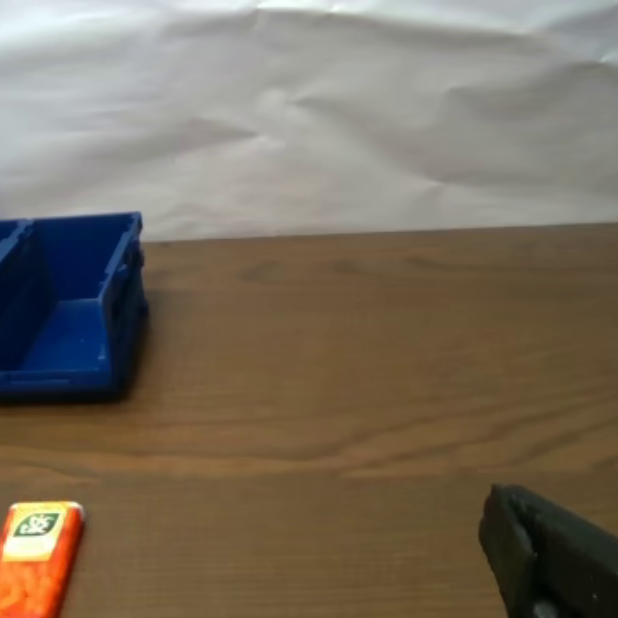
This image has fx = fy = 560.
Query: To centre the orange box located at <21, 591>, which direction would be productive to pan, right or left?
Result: left
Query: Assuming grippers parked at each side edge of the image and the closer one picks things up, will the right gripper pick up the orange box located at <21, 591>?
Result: no
